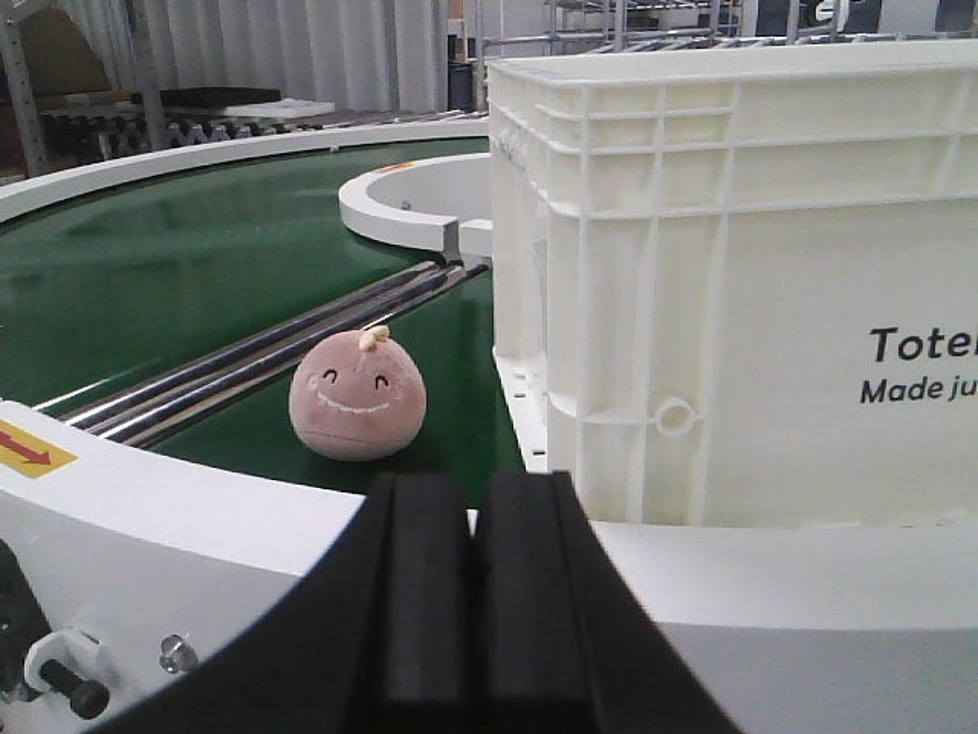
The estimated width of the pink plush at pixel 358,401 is 79 mm.
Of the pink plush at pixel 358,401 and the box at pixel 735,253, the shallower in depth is the box.
